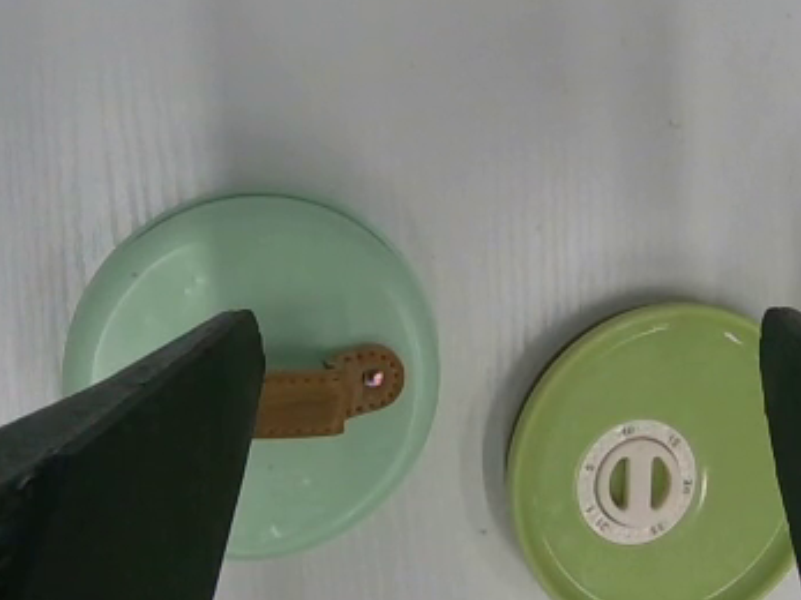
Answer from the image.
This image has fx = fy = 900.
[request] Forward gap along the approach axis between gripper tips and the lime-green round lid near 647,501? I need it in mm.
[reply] 37
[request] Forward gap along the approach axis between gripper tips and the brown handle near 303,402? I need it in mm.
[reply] 36
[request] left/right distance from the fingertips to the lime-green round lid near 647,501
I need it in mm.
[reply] 46 right
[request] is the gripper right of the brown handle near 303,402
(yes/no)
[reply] yes
